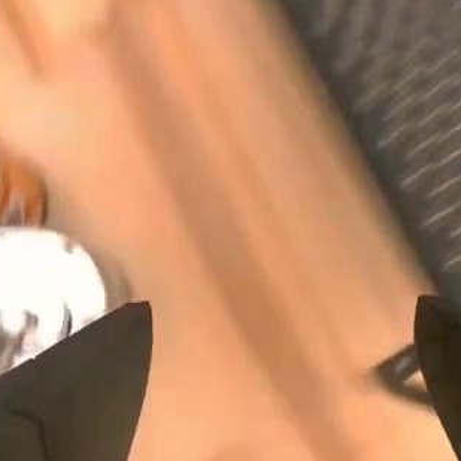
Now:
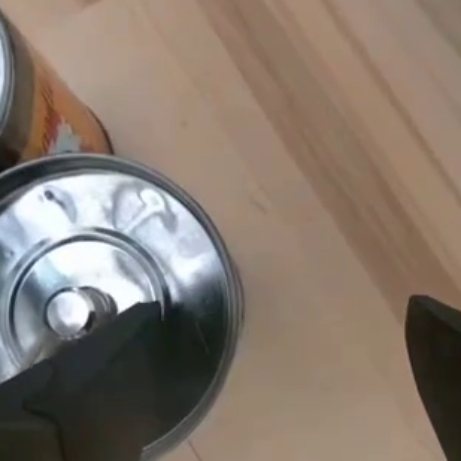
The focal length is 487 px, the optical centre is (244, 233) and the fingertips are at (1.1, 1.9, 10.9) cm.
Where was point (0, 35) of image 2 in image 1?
out of view
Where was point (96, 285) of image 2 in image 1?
[29, 308]
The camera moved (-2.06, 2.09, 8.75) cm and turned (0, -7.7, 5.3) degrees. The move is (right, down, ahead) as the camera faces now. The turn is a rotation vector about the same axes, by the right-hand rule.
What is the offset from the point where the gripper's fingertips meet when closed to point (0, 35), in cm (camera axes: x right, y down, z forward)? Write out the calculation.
Match in image 1: out of view, so can't triangulate
Estimated depth ~ 12.1 cm
Right of the camera = (x - centre x) * depth / focal length = (0 - 244) * 12.1 / 487 = -6.1 cm
Down from the camera = (y - centre y) * depth / focal length = (35 - 233) * 12.1 / 487 = -4.9 cm
Offset = (right, down, depth) - fingertips = (-6.1, -4.9, 12.1) - (1.1, 1.9, 10.9) = (-7.2, -6.8, 1.2) cm
Between the fingers? no
